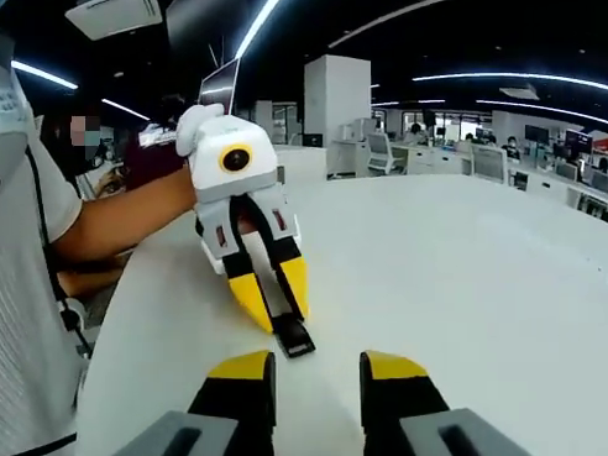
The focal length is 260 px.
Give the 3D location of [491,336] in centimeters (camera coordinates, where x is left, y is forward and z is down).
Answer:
(-15.0, 15.7, 8.6)

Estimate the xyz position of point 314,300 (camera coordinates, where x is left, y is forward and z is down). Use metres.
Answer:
(-0.009, 0.228, 0.065)

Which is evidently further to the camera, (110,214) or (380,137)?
(380,137)

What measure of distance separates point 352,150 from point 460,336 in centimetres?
435.3

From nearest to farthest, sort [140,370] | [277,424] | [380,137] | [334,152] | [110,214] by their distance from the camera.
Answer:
[277,424], [140,370], [110,214], [380,137], [334,152]

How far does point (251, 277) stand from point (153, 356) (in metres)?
0.104

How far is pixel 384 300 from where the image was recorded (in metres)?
0.221

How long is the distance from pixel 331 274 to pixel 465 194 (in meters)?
0.549

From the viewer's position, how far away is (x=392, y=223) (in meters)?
0.414

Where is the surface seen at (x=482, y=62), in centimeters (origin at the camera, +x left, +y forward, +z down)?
(-296.0, 300.2, -290.6)

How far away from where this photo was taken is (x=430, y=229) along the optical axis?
379 mm

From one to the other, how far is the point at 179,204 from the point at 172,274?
0.349 ft

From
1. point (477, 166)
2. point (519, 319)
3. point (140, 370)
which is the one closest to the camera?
point (140, 370)

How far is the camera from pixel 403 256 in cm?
30.1

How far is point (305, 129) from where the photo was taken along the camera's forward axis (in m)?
5.105

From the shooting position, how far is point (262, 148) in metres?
0.214

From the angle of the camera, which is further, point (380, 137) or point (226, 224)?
point (380, 137)

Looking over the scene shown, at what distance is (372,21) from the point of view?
273.9cm

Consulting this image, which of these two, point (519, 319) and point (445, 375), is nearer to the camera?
point (445, 375)

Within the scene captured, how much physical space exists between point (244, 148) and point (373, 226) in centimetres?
25.8

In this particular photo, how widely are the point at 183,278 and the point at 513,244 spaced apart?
467 mm

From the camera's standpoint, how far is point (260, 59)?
445.6cm

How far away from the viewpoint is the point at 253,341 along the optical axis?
182mm
